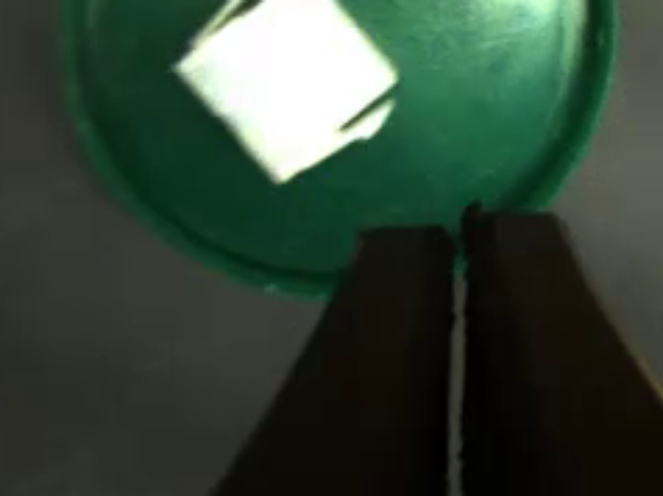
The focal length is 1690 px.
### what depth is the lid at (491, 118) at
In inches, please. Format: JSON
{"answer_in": 8.3}

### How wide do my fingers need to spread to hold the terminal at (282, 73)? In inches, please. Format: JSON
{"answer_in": 0.9}

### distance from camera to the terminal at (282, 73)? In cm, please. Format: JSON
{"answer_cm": 20.5}

